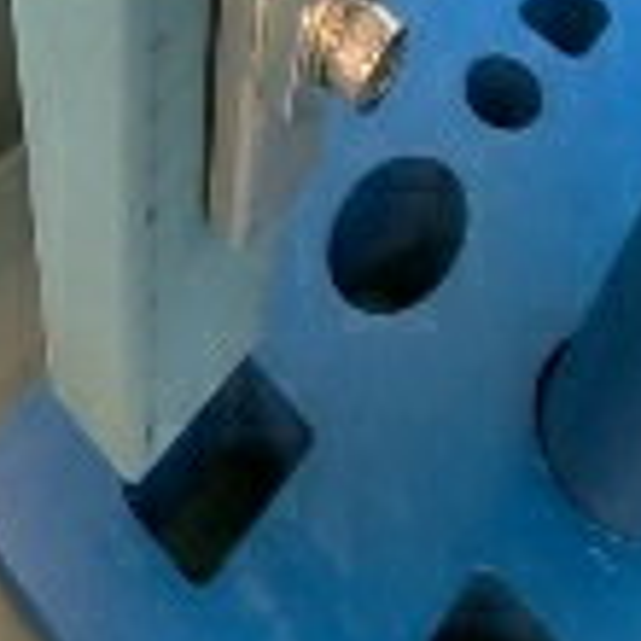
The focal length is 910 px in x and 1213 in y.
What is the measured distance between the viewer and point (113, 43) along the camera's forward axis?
0.356 ft

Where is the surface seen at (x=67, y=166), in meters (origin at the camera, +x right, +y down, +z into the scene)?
(-0.037, -0.017, 0.129)

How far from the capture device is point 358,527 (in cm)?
22.0

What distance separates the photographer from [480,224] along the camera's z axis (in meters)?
0.259

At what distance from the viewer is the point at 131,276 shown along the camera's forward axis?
0.443ft

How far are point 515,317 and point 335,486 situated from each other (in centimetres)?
6.1

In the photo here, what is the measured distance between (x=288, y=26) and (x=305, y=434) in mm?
129

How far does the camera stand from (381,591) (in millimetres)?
215

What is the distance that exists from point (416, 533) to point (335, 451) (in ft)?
0.077

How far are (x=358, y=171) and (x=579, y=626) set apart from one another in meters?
0.104

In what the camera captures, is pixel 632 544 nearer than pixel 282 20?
No

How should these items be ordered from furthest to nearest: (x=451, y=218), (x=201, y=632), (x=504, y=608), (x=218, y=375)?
1. (x=451, y=218)
2. (x=504, y=608)
3. (x=201, y=632)
4. (x=218, y=375)

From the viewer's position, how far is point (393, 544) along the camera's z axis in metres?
0.220

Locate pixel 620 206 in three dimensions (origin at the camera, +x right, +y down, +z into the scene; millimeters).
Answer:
(80, -24, 267)

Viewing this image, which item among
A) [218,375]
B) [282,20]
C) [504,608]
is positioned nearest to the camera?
[282,20]

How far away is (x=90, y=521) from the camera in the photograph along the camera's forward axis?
0.693 ft

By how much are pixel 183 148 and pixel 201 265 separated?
25mm

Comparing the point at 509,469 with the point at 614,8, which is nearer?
the point at 509,469

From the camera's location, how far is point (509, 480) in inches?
9.07

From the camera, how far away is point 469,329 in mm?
245

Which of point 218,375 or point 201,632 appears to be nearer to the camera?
point 218,375

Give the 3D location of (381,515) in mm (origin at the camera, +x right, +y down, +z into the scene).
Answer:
(14, 34, 222)

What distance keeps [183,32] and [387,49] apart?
0.082ft
